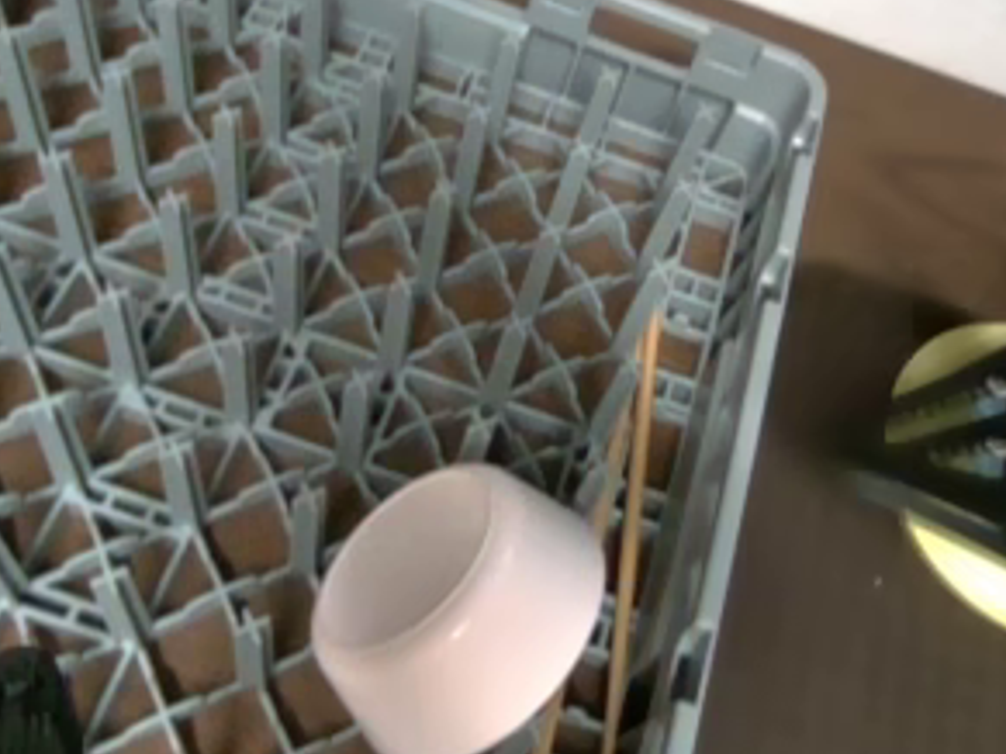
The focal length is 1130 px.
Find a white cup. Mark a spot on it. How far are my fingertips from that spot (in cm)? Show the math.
Where the fingertips would meet: pixel (574, 717), depth ≈ 9.5 cm
White cup: pixel (461, 596), depth ≈ 39.5 cm
Ahead = object depth - fingertip depth = 39.5 - 9.5 = 30.0 cm
Right of the fingertips ≈ -4.3 cm
Down from the fingertips ≈ 6.4 cm
Distance = √(ahead² + right² + down²) = √(30.0² + (-4.3)² + 6.4²) = 31.0 cm
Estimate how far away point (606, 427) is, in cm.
55.5
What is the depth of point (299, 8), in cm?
64.9
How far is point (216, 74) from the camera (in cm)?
64.2
